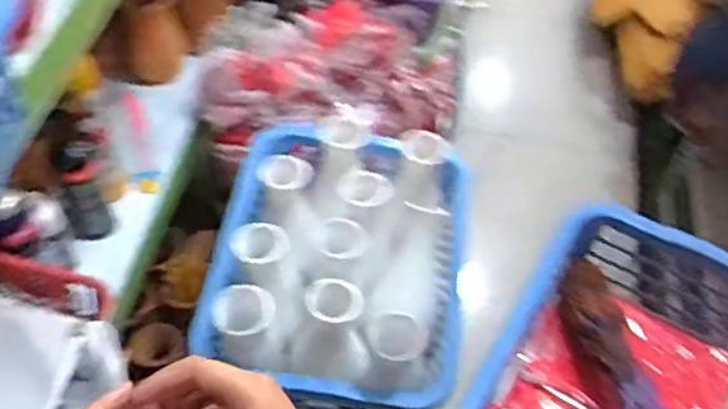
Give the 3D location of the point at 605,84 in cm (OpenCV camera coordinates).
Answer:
(76.6, -37.1, 234.2)

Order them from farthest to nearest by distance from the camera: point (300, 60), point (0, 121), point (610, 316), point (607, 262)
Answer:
point (300, 60) → point (607, 262) → point (610, 316) → point (0, 121)

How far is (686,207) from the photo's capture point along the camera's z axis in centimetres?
195.2

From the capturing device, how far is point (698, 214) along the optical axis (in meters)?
1.871

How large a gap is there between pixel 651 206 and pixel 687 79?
49.3cm

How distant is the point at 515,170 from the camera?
2290 millimetres

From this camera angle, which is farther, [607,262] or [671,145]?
[671,145]

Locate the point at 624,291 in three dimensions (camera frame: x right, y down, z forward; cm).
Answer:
(34.4, 11.6, 94.1)

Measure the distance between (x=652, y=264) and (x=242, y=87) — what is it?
73.0 centimetres

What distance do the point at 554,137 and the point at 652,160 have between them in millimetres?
299

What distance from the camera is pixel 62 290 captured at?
88.6 cm

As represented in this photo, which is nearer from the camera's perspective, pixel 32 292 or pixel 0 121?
pixel 0 121

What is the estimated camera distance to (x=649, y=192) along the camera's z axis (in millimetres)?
2199

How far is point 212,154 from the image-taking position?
1366 mm

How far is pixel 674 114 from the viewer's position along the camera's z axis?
1908 mm

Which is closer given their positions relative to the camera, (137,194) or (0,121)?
(0,121)

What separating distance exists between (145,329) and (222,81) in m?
0.493

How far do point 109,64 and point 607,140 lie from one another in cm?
159.0

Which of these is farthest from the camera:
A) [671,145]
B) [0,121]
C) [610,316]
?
[671,145]

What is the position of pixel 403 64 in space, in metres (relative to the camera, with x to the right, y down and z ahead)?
(0.075, -0.254, 1.380)

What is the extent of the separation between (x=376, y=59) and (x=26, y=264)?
73.3 centimetres

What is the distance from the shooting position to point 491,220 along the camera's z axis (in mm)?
2385

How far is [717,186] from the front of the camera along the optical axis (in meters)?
1.794
